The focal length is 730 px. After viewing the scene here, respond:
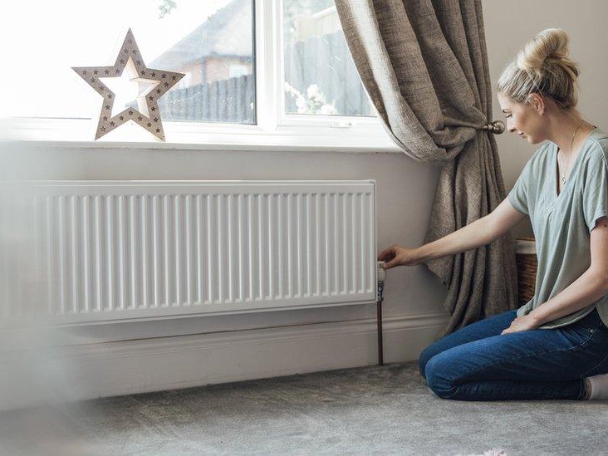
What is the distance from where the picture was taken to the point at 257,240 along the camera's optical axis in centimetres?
193

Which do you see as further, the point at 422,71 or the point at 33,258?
the point at 422,71

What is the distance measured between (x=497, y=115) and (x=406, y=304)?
2.29ft

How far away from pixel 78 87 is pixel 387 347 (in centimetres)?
117

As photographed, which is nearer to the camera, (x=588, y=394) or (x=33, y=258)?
(x=33, y=258)

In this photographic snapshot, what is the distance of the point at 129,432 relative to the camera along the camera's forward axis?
5.11 ft

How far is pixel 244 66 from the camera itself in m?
2.18

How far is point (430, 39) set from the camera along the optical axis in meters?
2.14

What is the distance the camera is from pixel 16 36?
761 millimetres

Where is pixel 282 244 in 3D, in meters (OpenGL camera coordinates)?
(-0.06, -0.04, -1.96)

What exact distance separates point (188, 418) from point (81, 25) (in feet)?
3.56

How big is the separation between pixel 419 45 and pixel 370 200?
49 centimetres

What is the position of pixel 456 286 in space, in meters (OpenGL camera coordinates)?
(0.46, -0.18, -2.21)

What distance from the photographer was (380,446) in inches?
57.1

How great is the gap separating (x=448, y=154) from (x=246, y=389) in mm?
901

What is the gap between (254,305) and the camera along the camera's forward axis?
6.33 feet

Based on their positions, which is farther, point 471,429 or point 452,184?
point 452,184

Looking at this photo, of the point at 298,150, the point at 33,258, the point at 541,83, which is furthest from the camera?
the point at 298,150

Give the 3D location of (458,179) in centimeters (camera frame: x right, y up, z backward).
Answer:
(47, 15, -220)

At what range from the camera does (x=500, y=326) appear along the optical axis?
76.9 inches

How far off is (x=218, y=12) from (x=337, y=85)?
43cm

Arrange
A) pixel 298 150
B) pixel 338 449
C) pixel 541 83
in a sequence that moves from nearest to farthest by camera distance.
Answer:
1. pixel 338 449
2. pixel 541 83
3. pixel 298 150

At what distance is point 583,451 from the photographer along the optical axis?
1.40 meters
